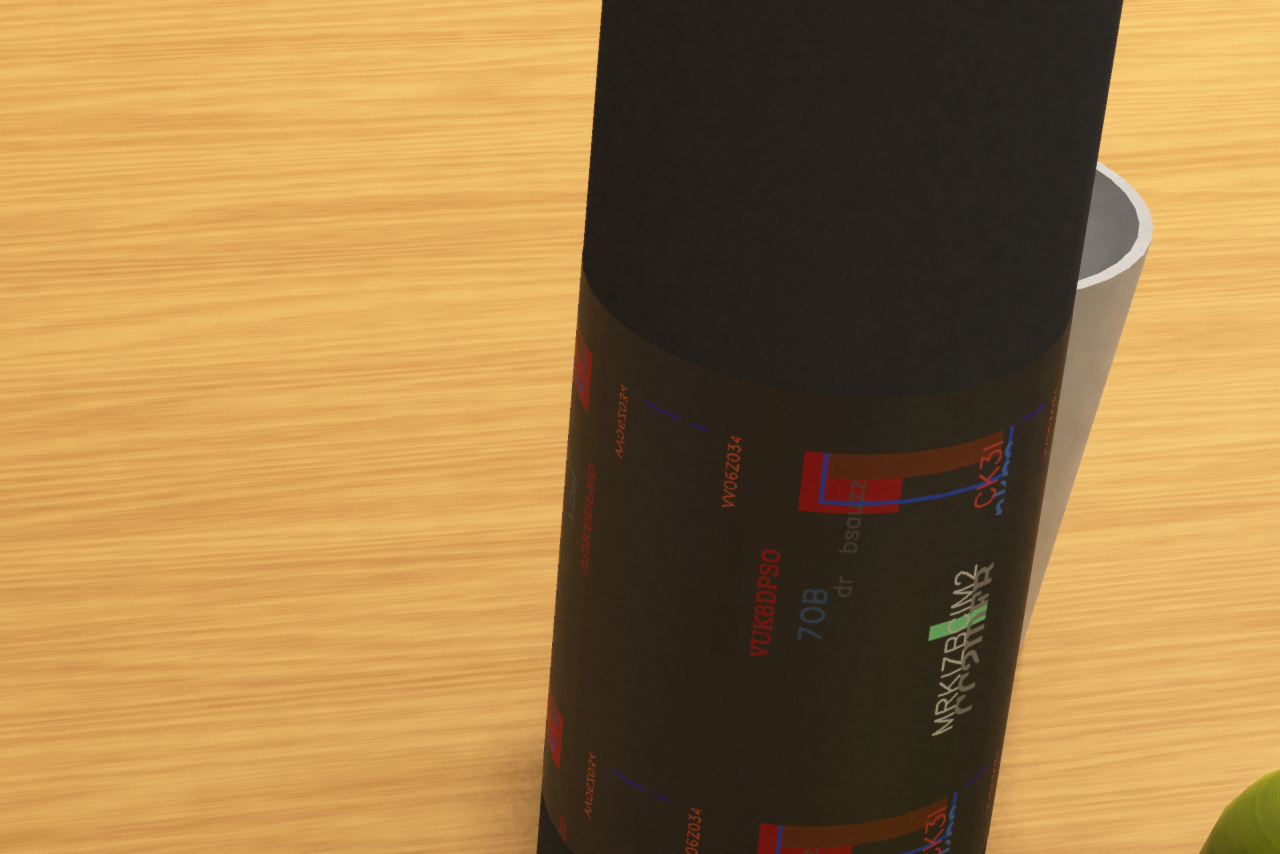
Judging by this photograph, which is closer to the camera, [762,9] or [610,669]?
[762,9]

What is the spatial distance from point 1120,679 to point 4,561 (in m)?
0.26

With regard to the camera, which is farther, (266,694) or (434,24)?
(434,24)

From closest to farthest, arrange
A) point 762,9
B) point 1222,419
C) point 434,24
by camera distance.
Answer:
point 762,9 < point 1222,419 < point 434,24

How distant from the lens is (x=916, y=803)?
606mm

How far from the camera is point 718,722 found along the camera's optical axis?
0.59 meters

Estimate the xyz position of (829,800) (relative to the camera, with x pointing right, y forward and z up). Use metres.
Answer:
(0.034, 0.598, -0.067)

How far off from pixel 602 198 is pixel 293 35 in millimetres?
493

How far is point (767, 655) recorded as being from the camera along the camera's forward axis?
1.910 ft

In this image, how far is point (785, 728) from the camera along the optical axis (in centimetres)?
58.9

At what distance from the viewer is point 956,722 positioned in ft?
1.98

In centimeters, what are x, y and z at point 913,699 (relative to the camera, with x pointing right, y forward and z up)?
(4.9, 59.2, -4.9)

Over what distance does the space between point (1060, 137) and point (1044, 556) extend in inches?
8.77

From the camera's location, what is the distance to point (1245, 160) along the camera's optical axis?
1019 mm

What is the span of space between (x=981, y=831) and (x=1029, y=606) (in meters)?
0.14

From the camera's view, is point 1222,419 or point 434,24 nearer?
point 1222,419

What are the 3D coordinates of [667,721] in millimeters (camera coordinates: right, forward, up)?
(5, 596, -53)

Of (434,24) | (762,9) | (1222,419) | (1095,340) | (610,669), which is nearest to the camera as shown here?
(762,9)

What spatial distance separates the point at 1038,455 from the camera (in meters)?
0.59

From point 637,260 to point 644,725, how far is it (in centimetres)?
9.1

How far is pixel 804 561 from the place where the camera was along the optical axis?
572mm

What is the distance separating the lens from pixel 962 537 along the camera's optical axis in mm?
578

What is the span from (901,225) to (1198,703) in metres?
0.26
